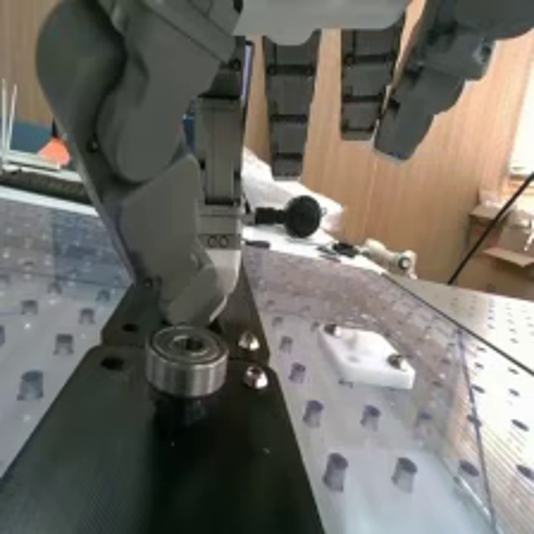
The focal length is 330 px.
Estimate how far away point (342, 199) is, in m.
2.655
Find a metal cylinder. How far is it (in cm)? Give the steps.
Location: (182, 363)
Edges: (146, 362), (225, 362)
Span in the image = 225 - 146 = 79 px
Physical span ≈ 2.1 cm
Distance = focal length · physical span / span in the image = 330 · 2.1 / 79 = 8.8 cm
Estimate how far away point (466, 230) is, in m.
2.946
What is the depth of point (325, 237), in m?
1.108
